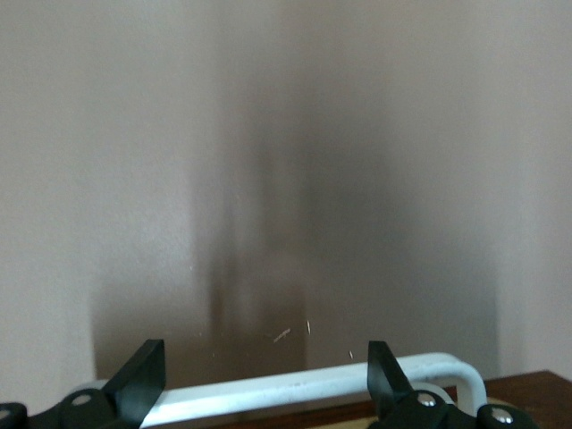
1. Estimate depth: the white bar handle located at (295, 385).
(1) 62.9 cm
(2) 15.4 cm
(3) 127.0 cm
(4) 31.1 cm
2
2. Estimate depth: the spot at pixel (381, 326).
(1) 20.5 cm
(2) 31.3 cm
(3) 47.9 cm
2
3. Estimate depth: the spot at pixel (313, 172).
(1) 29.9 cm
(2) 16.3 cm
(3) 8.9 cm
1
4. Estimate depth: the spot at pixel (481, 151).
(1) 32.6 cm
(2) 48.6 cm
1
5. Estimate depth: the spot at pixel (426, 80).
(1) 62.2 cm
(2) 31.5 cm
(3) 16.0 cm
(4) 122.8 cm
2
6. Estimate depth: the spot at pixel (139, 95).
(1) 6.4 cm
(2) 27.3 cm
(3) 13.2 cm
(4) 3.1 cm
2
